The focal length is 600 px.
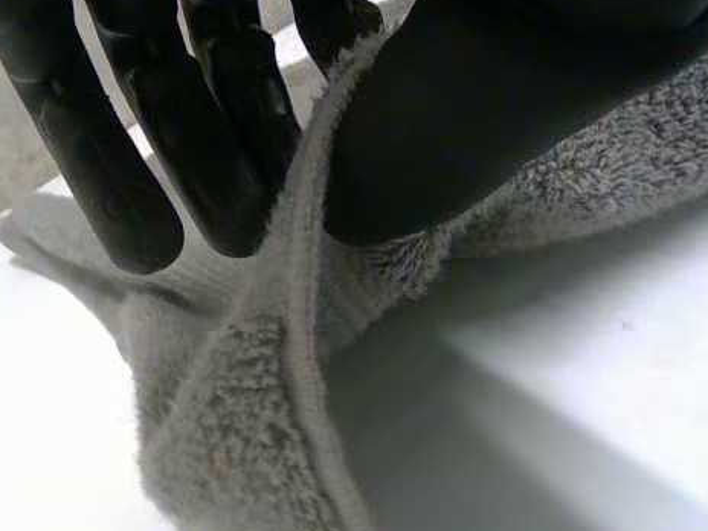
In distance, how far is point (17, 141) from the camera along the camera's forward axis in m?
0.563

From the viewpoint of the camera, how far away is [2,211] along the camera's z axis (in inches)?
22.57

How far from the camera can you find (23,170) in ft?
1.881

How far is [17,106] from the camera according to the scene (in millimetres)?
554
